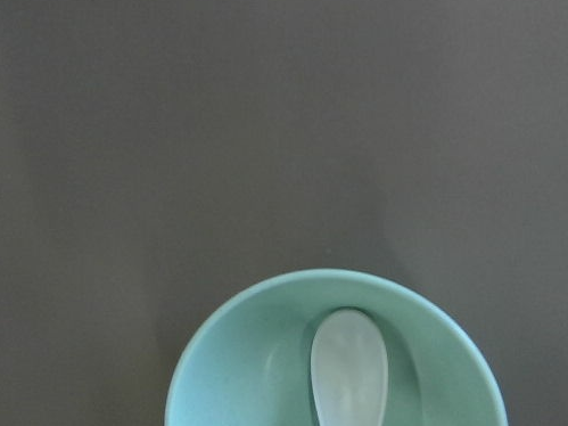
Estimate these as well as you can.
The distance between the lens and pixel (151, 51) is 26 cm.
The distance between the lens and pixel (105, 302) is 27 cm.
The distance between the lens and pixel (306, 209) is 25 cm.
